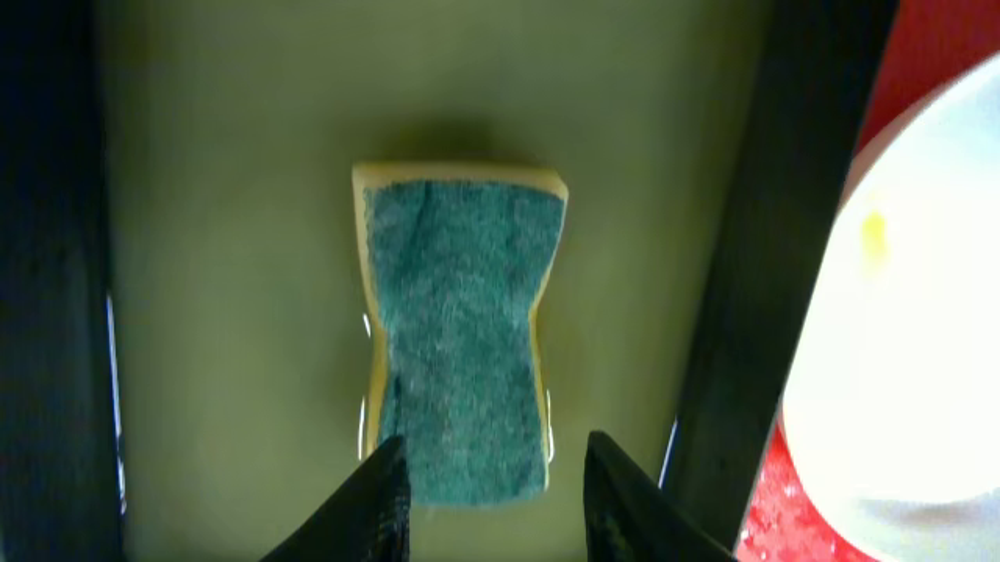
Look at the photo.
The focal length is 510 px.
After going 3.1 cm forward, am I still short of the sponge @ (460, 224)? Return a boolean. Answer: true
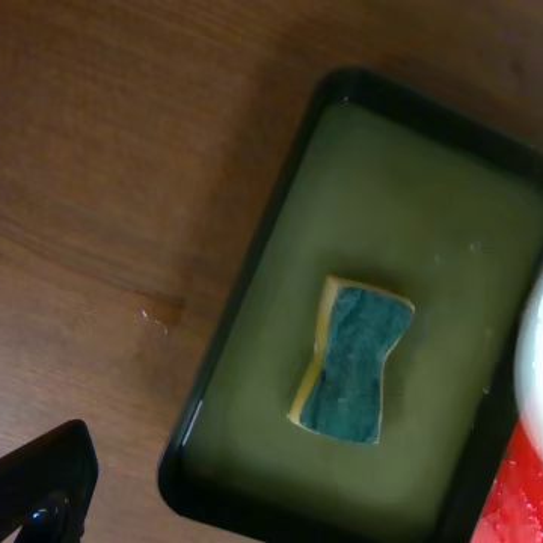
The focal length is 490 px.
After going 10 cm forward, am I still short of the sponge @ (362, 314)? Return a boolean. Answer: true
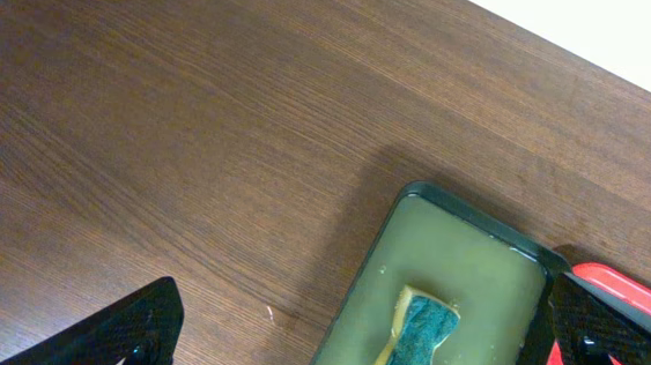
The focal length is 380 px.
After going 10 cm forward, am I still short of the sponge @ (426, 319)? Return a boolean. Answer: true
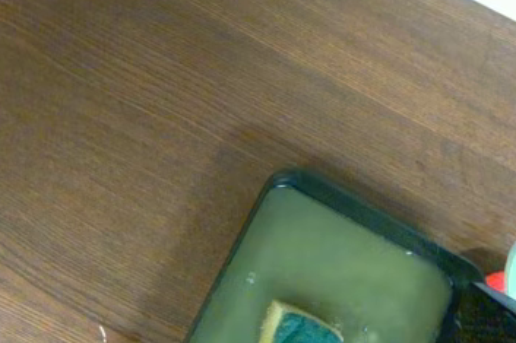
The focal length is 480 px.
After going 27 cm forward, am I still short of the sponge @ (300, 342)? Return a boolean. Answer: false
